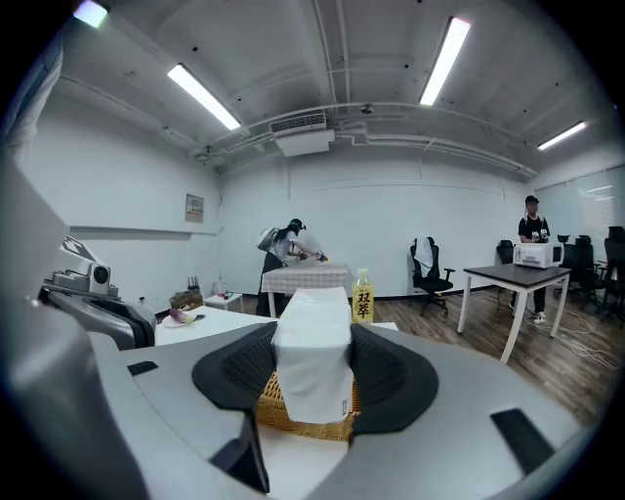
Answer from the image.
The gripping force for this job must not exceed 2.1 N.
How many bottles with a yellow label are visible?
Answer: One bottle with a yellow label is visible.
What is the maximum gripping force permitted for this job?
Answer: The maximum permitted gripping force is 2.1 N.
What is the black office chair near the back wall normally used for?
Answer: It is normally used for sitting.
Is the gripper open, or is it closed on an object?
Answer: The gripper is closed on a white, soft-looking package.
Pixel column 255, row 202 and the pack at pixel column 312, row 353: which of them is farther from the lens?
Answer: pixel column 255, row 202
